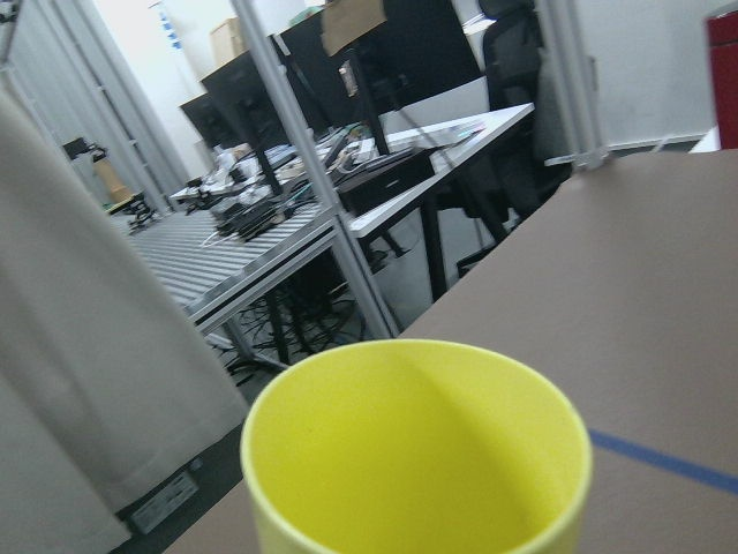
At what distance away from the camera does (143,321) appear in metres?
0.89

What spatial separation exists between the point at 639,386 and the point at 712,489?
0.09m

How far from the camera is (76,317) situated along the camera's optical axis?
2.710 feet

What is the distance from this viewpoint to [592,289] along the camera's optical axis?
1.491 feet

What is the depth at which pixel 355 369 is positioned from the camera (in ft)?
0.52

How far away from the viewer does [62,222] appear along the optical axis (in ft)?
2.63

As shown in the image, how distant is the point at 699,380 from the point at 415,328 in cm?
25.2

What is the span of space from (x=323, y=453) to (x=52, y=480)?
823 millimetres

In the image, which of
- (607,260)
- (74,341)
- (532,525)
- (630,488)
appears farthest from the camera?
(74,341)

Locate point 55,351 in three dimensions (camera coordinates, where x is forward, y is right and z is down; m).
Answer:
(0.814, -0.477, 0.110)

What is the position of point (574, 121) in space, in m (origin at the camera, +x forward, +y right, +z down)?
(0.700, 0.269, -0.206)

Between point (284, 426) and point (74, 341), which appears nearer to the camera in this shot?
point (284, 426)

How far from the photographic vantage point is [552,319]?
1.451ft

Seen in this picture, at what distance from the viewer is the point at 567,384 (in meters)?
0.37

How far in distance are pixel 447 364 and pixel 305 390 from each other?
0.04m

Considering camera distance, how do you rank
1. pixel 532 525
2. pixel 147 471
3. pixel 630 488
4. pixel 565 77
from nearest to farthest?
pixel 532 525, pixel 630 488, pixel 565 77, pixel 147 471

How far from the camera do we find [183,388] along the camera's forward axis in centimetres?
93.8

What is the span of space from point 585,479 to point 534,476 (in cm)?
2.8

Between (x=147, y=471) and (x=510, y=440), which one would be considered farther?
(x=147, y=471)

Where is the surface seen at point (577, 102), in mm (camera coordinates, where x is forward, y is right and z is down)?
(690, 268, -229)

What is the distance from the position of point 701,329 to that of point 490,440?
283 mm

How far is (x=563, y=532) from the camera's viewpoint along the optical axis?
101mm

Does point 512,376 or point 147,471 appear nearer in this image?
point 512,376
